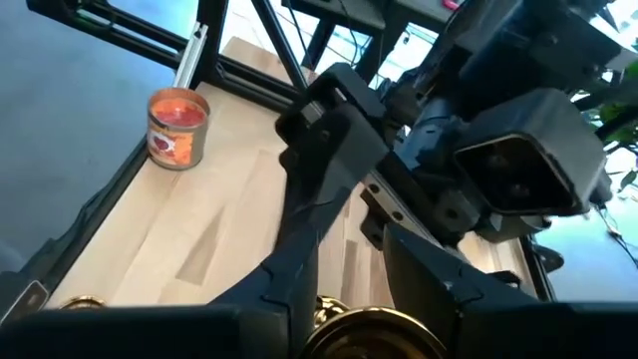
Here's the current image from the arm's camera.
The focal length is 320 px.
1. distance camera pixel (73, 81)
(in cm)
144.2
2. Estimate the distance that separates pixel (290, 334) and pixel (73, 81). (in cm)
185.1
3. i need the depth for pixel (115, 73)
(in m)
1.563
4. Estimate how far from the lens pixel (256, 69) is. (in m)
0.635
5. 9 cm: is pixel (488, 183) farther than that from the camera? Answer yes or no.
Yes.
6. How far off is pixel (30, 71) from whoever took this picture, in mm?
1382
